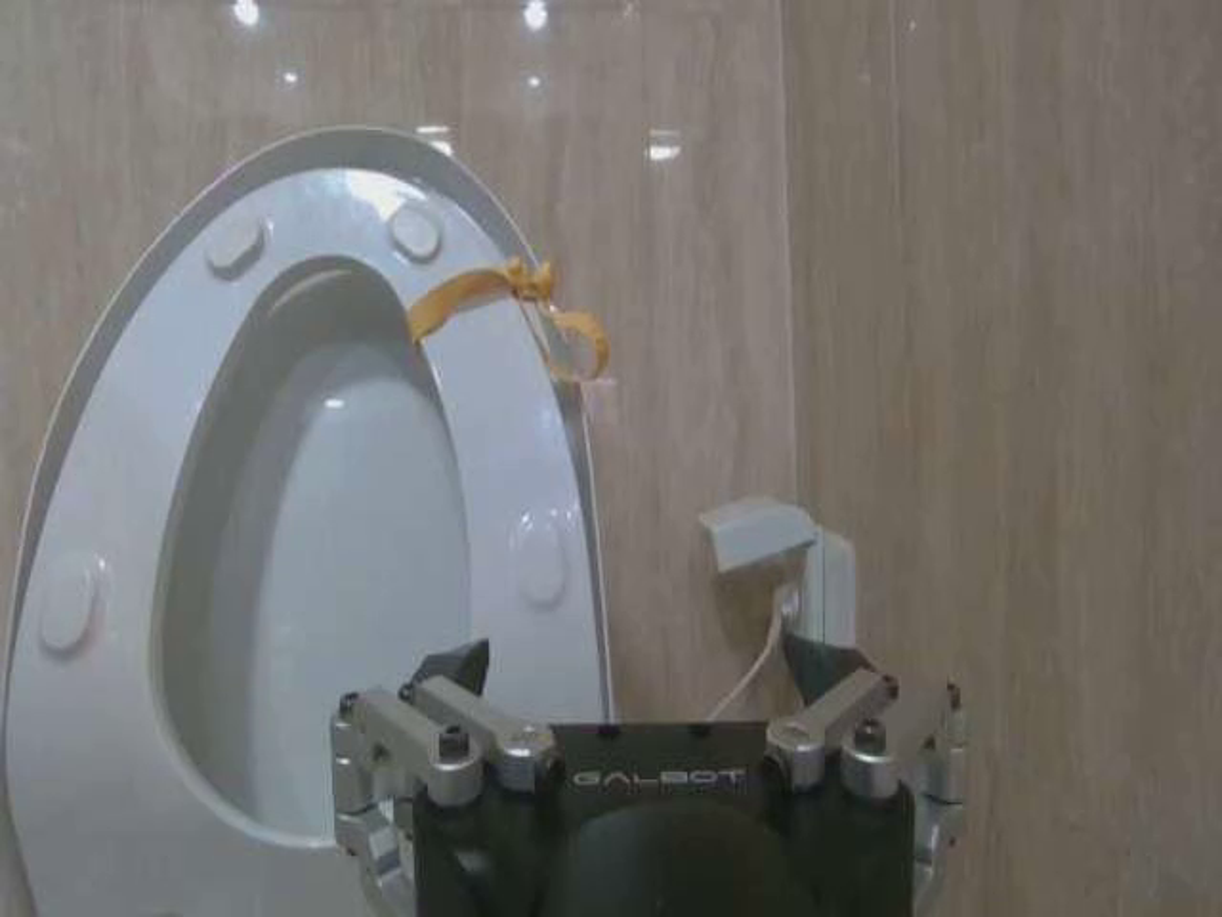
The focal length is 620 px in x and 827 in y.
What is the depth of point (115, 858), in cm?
35.6
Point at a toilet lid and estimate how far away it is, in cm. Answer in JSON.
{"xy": [291, 501], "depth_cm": 47.4}
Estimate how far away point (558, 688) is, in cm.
38.9
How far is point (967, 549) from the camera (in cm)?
52.0
